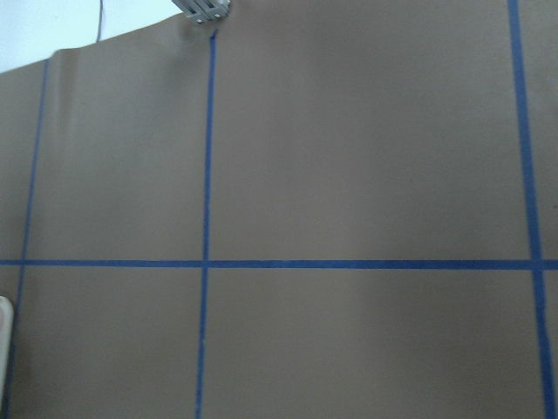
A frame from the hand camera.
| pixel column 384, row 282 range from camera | 463 mm |
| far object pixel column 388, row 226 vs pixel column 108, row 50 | Pixel column 108, row 50 |
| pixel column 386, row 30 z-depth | 515 mm |
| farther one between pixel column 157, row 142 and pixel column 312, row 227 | Pixel column 157, row 142 |
